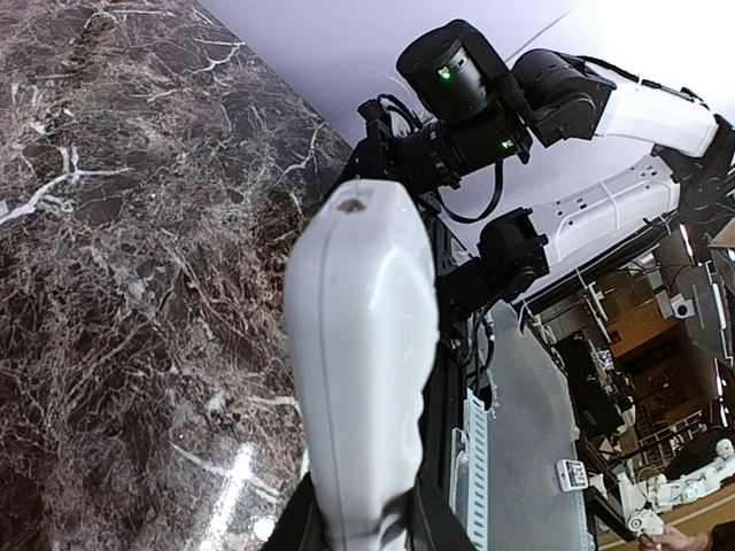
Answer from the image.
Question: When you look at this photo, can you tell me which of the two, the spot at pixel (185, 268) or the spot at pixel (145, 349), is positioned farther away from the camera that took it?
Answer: the spot at pixel (185, 268)

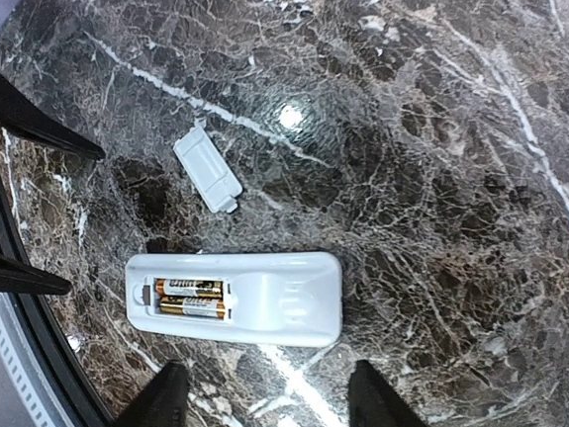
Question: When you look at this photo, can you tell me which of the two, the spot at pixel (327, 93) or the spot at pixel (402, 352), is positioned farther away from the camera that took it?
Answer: the spot at pixel (327, 93)

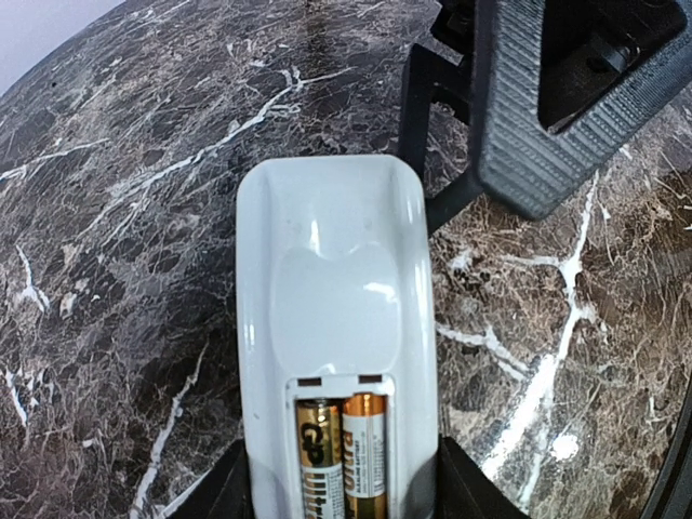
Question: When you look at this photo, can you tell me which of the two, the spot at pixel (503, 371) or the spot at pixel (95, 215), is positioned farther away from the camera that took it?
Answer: the spot at pixel (95, 215)

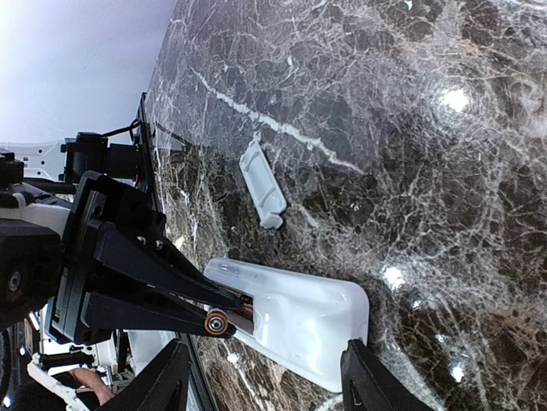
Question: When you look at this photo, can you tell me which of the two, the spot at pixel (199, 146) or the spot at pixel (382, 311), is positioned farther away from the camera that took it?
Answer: the spot at pixel (199, 146)

